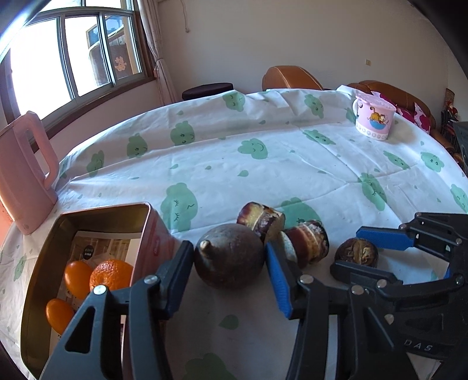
To grasp the round brown fruit at (230, 255), what opening width is needed (cm)? A rough figure will do.
Approximately 4 centimetres.

